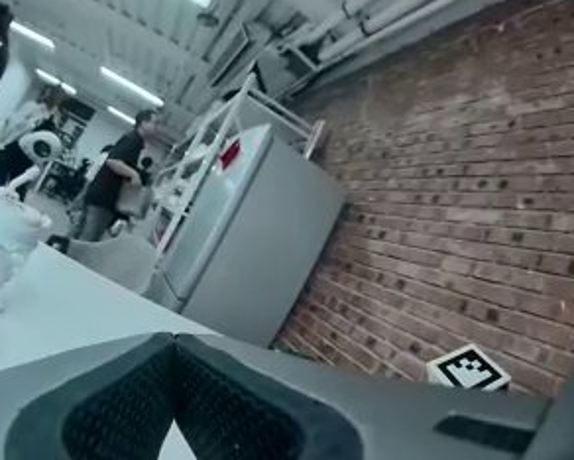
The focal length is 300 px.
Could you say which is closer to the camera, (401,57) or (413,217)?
(413,217)

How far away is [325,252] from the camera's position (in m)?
1.650

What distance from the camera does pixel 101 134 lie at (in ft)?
12.740

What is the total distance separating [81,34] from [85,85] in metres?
0.877

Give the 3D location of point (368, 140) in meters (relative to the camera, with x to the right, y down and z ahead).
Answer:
(0.489, -0.502, 1.768)

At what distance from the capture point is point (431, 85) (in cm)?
149.6

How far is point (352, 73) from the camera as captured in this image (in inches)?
88.05

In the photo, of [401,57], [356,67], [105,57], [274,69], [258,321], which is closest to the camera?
[258,321]

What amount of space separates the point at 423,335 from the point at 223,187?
1002 millimetres

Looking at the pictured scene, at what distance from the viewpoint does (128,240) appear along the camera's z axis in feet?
4.280

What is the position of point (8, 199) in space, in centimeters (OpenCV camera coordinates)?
(-33.6, -2.8, 25.7)

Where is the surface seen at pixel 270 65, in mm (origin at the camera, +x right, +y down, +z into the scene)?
(-74, -1479, 2520)

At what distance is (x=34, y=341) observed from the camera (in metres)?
0.293

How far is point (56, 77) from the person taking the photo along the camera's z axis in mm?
3345

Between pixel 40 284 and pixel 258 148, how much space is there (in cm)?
104.5

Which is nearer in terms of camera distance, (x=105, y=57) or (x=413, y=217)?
(x=413, y=217)

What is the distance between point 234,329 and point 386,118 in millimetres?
1383

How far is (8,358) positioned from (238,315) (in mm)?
1145

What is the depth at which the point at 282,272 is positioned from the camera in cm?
144.2

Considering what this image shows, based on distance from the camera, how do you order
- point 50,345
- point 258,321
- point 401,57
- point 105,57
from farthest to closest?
point 105,57, point 401,57, point 258,321, point 50,345

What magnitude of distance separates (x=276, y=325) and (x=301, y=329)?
12.7cm

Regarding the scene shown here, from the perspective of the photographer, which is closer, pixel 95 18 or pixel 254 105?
pixel 254 105

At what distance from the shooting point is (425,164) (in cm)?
136.6
